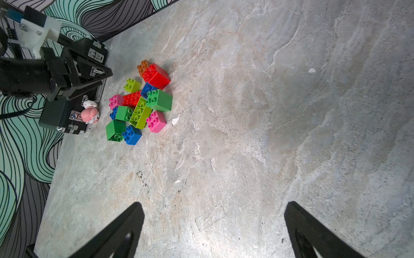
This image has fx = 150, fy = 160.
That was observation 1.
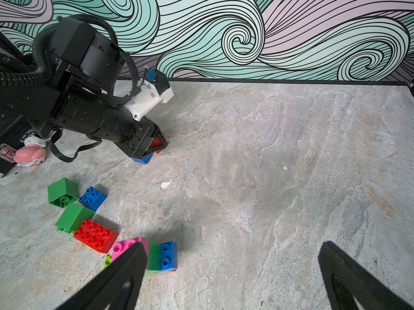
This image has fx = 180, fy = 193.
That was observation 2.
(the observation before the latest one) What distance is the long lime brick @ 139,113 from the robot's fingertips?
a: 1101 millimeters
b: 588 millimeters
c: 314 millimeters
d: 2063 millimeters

c

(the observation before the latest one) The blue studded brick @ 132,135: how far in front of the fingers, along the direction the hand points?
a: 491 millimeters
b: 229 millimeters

b

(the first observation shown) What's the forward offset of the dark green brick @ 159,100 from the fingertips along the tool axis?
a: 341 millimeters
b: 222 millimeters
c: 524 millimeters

b

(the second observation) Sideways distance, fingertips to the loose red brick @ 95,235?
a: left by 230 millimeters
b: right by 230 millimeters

a

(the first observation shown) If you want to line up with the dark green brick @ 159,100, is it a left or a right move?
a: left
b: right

a

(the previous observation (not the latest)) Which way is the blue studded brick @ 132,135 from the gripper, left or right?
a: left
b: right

a

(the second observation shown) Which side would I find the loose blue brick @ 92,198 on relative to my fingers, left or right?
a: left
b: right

a

